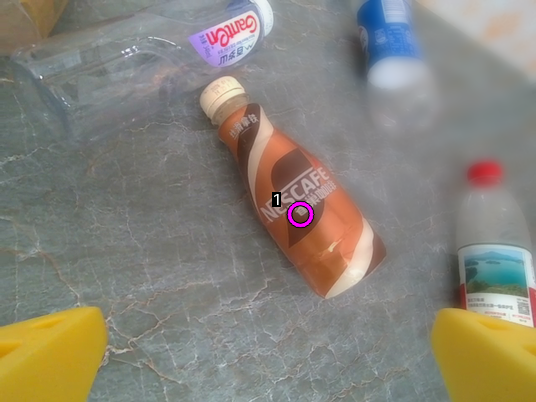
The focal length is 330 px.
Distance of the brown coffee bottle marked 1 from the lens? 20.1 centimeters
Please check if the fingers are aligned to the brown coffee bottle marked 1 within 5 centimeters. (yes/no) yes
